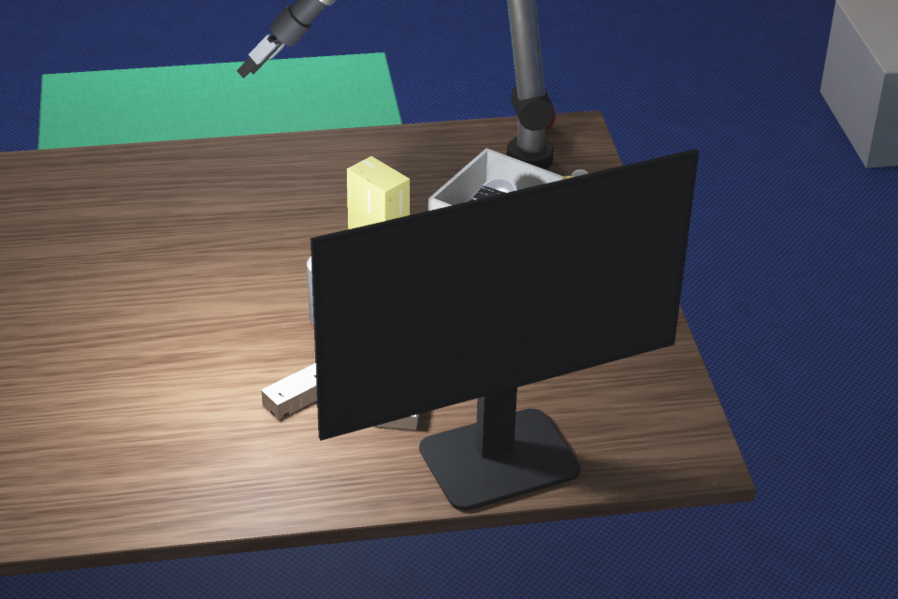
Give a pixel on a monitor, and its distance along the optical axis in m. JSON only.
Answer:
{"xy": [499, 314], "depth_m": 2.539}

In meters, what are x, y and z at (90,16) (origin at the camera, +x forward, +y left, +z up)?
(5.422, 1.119, 0.882)

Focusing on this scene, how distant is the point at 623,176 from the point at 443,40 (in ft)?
9.656

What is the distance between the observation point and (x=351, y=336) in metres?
2.449

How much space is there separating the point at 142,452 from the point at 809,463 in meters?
1.745

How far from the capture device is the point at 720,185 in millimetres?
4753

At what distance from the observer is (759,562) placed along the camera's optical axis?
3664mm

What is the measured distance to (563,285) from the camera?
100.67 inches

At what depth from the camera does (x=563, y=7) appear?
5517 mm

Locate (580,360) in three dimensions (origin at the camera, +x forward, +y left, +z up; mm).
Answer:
(2667, -202, -94)

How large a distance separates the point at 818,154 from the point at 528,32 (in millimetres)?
1922

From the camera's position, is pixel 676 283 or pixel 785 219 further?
pixel 785 219

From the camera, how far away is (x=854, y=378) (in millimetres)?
4133

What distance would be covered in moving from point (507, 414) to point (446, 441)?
0.123 m

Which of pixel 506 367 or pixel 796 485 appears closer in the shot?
pixel 506 367

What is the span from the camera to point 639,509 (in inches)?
105.70

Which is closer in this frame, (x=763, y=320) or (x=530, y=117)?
(x=530, y=117)

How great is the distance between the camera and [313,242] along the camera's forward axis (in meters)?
2.323
